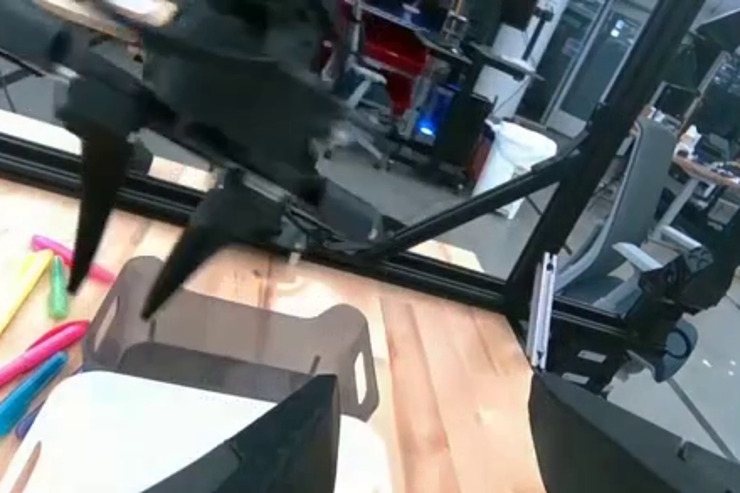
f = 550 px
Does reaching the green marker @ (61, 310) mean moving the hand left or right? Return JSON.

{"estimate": "left"}

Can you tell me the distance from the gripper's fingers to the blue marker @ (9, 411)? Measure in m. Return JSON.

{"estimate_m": 0.363}

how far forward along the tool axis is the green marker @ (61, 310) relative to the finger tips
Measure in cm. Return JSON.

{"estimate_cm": 32.9}

